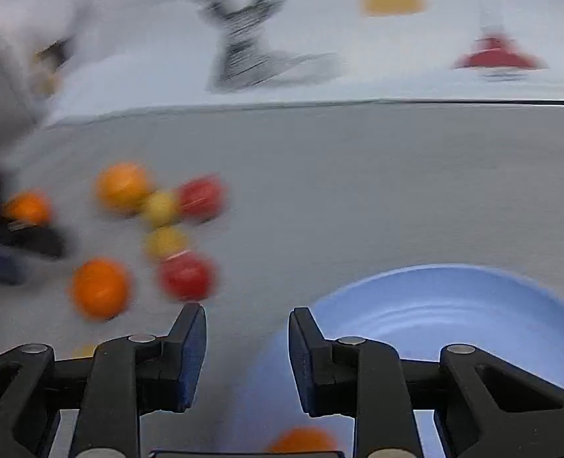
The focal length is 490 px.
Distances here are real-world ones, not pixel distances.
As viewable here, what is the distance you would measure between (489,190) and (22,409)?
315 millimetres

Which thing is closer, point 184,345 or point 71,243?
point 184,345

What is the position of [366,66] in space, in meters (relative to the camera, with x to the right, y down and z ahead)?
(0.080, -0.150, 0.440)

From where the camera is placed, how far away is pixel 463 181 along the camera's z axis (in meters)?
0.327

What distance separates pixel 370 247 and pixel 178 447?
0.536 feet

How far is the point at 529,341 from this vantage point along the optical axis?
0.233 m

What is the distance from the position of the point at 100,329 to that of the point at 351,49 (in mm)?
338

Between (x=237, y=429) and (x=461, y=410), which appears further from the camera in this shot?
(x=237, y=429)

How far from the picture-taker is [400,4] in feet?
1.459

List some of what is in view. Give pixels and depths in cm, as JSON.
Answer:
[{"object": "light blue bowl", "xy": [551, 321], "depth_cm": 22.8}, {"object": "orange", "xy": [305, 441], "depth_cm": 20.2}]

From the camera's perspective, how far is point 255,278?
0.304 metres

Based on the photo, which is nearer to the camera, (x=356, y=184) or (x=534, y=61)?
(x=356, y=184)

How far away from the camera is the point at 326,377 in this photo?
0.100 metres

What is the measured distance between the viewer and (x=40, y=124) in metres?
0.461

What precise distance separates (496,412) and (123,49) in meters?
0.537

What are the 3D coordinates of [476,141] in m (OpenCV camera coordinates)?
(0.149, -0.065, 0.352)

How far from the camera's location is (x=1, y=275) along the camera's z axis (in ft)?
0.815

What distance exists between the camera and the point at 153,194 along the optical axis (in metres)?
0.336
